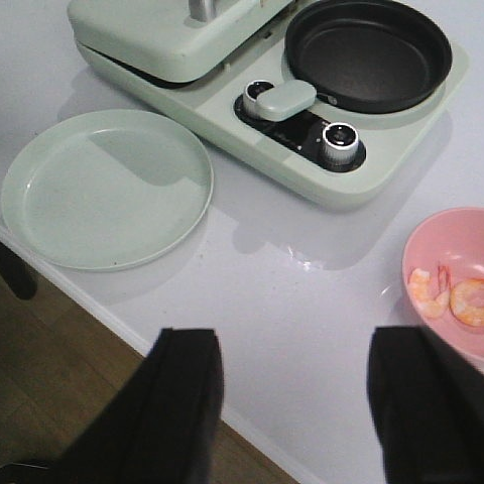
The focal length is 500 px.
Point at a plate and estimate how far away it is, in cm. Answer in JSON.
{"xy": [109, 187], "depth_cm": 46.8}
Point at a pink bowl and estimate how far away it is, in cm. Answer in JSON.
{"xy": [481, 242], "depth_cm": 42.3}
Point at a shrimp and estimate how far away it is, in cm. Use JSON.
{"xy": [479, 317], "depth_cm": 40.6}
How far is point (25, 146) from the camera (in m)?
0.464
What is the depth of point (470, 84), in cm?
58.3
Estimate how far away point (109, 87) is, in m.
0.548
